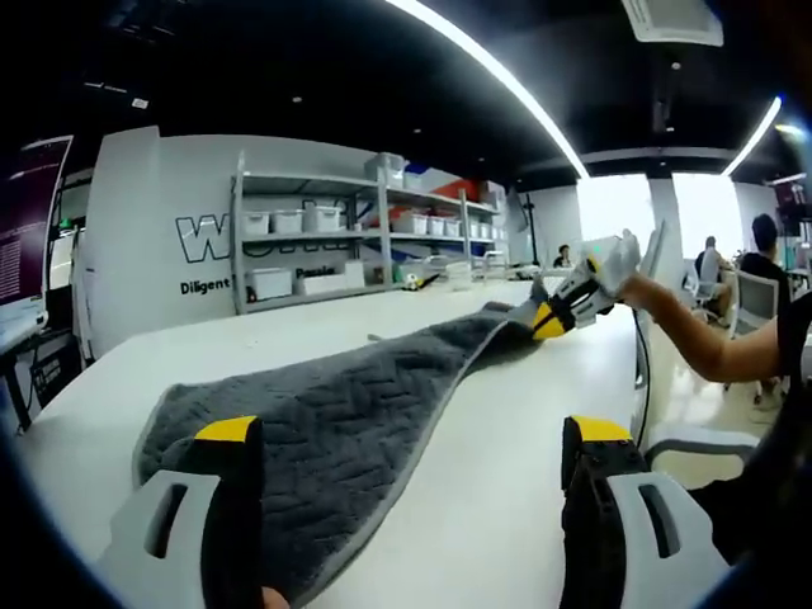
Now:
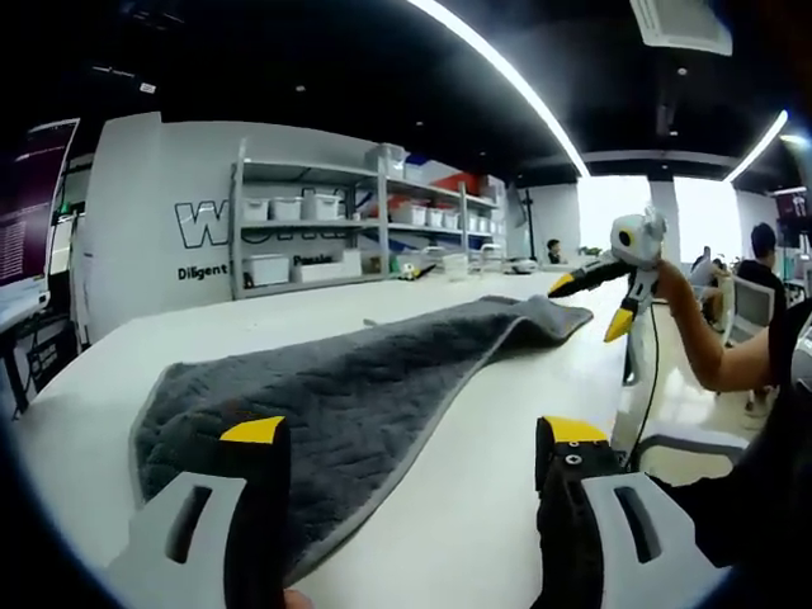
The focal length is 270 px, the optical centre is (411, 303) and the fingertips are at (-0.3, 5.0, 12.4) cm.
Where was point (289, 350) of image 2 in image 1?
[292, 370]
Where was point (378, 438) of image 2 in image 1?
[377, 451]
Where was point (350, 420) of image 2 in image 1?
[349, 436]
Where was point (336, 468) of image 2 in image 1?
[341, 482]
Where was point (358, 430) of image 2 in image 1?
[357, 446]
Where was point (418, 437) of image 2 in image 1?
[414, 448]
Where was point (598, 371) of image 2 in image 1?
[606, 372]
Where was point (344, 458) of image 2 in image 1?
[347, 473]
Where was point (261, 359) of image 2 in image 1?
[263, 380]
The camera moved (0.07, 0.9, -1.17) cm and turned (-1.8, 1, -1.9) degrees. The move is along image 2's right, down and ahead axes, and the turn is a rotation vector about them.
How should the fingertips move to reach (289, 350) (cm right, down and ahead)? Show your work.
Same point in image 1: (292, 370)
Lens distortion: small
Without the rotation = (292, 370) rotated by (1.8, -1, 1.9) degrees = (285, 358)
Disparity in y = 358 − 350 = 8 px, too small to triangulate
Estimated depth ≈ 32.2 cm
Right of the camera ≈ -15.8 cm
Down from the camera ≈ 6.2 cm
From the fingertips = (right, down, depth) − fingertips = (-15.8, 6.2, 32.2) − (-0.3, 5.0, 12.4) = (-15.5, 1.2, 19.8) cm
Between the fingers? no
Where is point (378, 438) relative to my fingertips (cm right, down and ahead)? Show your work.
Same point in image 1: (377, 451)
Lens distortion: too large to triangulate
Estimated depth ≈ 15.5 cm
Right of the camera ≈ -2.1 cm
Down from the camera ≈ 8.6 cm
From the fingertips = (right, down, depth) − fingertips = (-2.1, 8.6, 15.5) − (-0.3, 5.0, 12.4) = (-1.8, 3.6, 3.1) cm
Between the fingers? no
